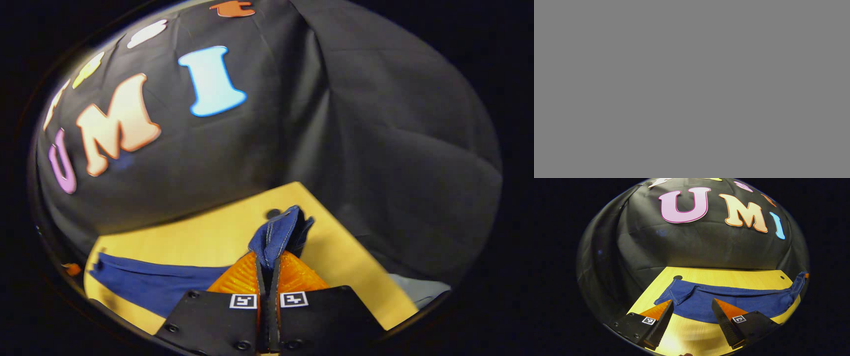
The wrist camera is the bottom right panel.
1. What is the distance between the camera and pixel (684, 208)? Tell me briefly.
The distance from the camera to pixel (684, 208) is 4.6 in.
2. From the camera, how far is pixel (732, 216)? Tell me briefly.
Along the camera's viewing axis, pixel (732, 216) is 4.4 in out.
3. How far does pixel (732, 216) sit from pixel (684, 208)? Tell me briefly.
The estimated distance from pixel (732, 216) to pixel (684, 208) is 3.9 in.
